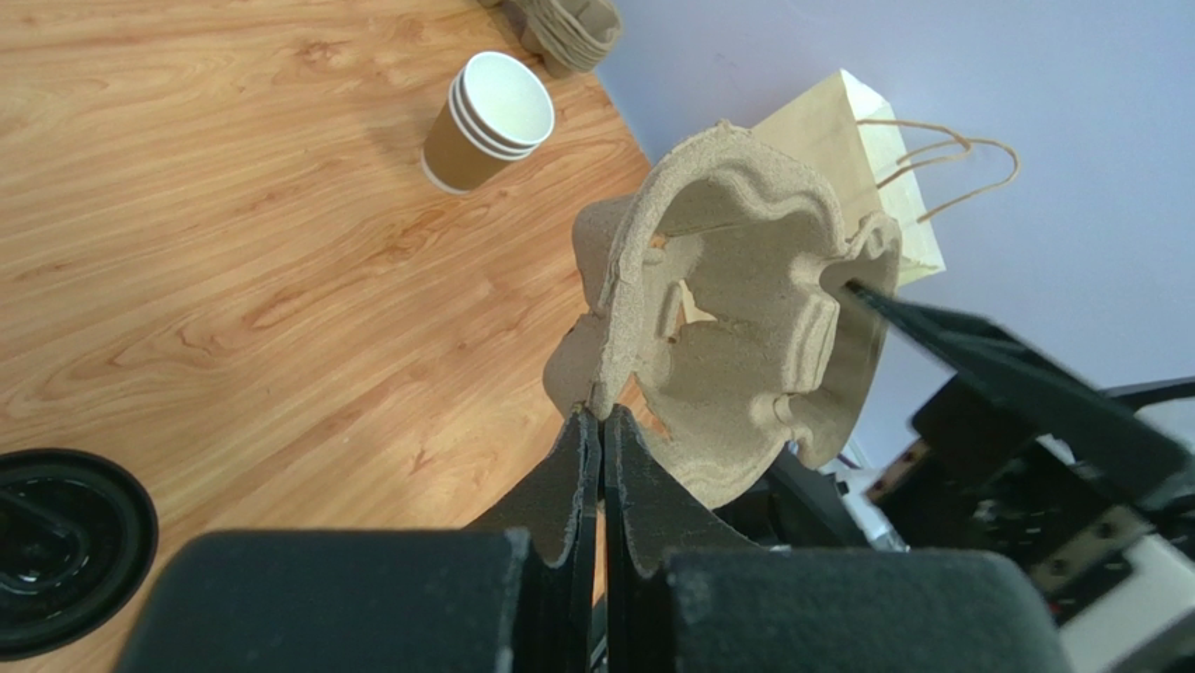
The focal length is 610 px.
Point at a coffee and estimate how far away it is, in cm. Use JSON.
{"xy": [58, 561], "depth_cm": 26.3}
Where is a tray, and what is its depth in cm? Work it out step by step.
Location: (730, 323)
Opposite edges: (655, 415), (814, 170)
Size in the image = sqrt((814 - 655)**2 + (415 - 170)**2) = 292 px
True size ~ 8.8 cm
Depth = focal length * true size / size in the image = 610 * 8.8 / 292 = 18.4 cm
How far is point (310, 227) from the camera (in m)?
0.490
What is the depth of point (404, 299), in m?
0.525
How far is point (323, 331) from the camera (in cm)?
47.1
